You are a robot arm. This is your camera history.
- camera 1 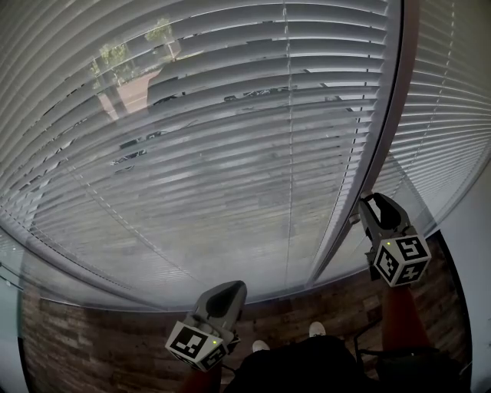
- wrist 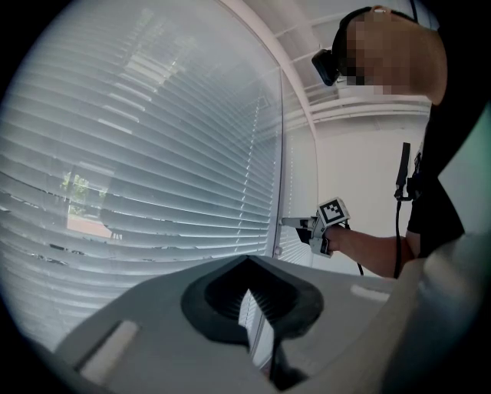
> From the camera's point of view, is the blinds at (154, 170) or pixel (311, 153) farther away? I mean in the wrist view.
pixel (311, 153)
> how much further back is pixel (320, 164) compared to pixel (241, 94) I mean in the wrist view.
approx. 113.3 centimetres
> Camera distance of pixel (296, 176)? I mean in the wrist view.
approx. 65.4 centimetres
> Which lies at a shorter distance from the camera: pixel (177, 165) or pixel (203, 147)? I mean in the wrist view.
pixel (177, 165)
